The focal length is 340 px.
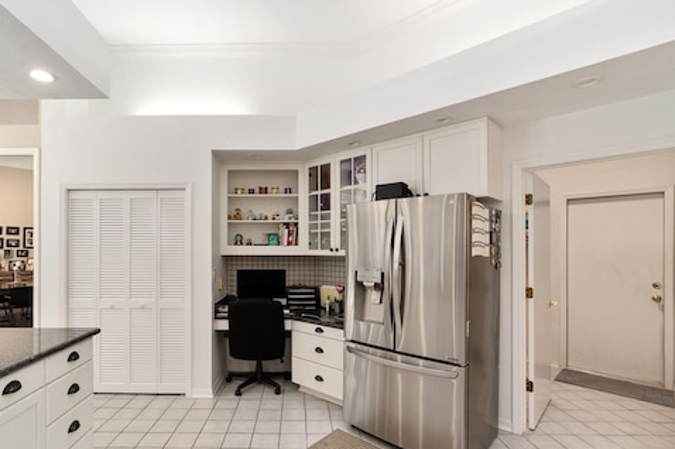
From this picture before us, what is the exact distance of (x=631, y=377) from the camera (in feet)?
13.5

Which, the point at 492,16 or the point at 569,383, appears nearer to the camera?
the point at 492,16

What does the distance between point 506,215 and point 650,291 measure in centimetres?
241

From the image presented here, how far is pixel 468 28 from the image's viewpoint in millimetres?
3106

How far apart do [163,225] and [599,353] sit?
16.8ft

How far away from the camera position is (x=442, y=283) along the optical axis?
7.71 ft

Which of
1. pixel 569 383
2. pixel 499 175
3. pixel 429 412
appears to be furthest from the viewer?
pixel 569 383

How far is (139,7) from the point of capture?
2869 millimetres

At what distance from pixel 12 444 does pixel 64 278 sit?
220 cm

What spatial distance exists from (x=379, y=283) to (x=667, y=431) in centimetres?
265

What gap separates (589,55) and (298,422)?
3131 mm

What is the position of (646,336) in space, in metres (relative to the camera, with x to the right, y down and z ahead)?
(3.28, 1.24, 4.09)

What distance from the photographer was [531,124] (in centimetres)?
292

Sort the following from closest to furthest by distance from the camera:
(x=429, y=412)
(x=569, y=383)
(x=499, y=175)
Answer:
(x=429, y=412), (x=499, y=175), (x=569, y=383)

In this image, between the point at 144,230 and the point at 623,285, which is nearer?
the point at 144,230

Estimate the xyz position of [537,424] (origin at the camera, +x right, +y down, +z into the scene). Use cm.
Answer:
(163, 168, 297)

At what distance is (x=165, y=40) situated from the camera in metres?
3.38

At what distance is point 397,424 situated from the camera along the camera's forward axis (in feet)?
7.98

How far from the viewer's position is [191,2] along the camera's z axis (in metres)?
2.86

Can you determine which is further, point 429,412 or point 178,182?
point 178,182

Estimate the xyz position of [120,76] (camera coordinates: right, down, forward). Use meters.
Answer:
(-2.37, -1.59, 3.46)

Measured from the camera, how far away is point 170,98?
3.52 m

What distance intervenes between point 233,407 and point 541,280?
9.75 ft
